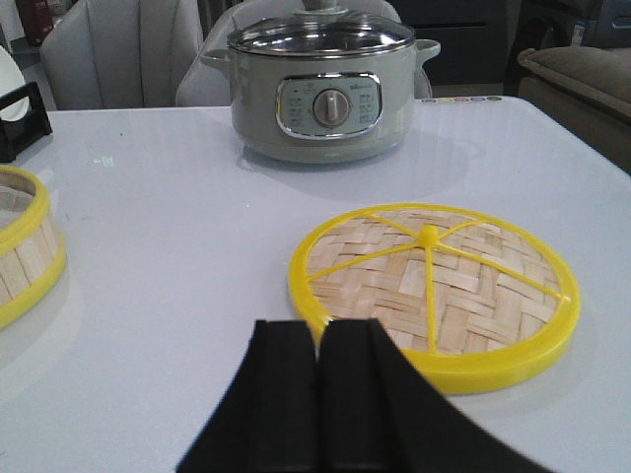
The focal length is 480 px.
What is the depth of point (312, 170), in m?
0.614
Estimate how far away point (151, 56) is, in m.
1.435
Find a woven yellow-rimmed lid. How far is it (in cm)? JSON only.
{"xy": [474, 298], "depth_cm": 33.8}
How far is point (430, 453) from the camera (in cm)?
6.8
